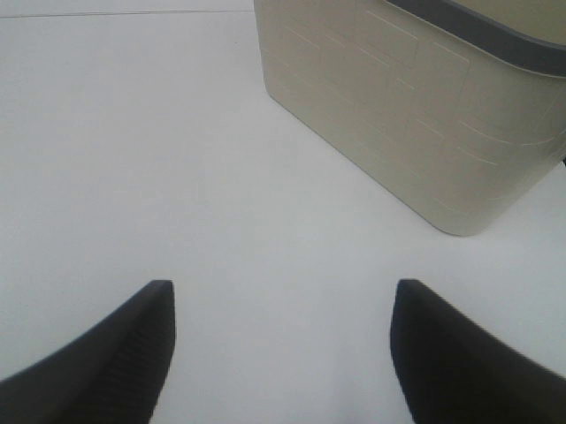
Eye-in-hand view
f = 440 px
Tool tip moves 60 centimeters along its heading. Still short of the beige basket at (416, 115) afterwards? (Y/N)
N

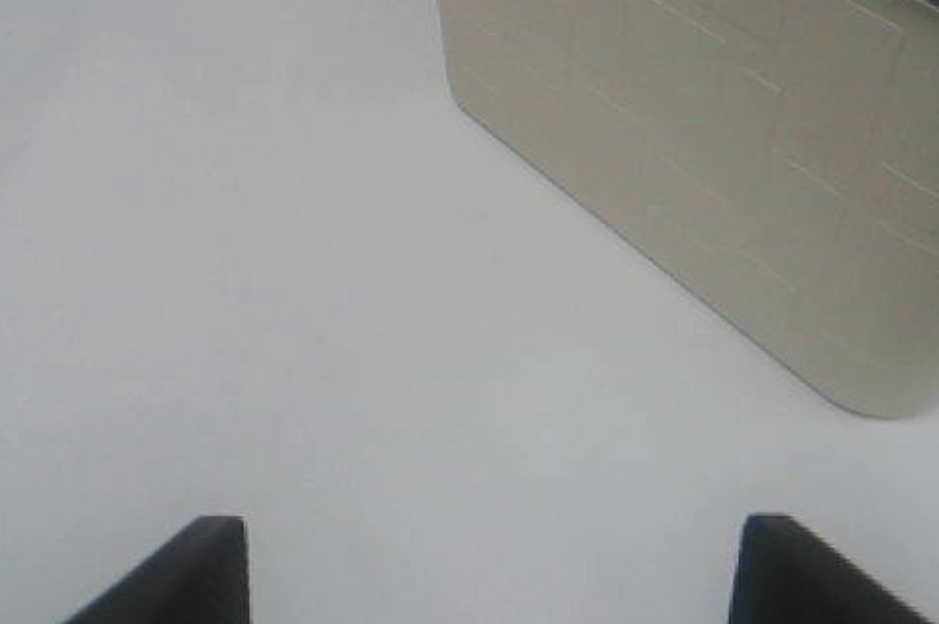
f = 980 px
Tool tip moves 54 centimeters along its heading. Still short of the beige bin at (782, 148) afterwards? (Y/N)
N

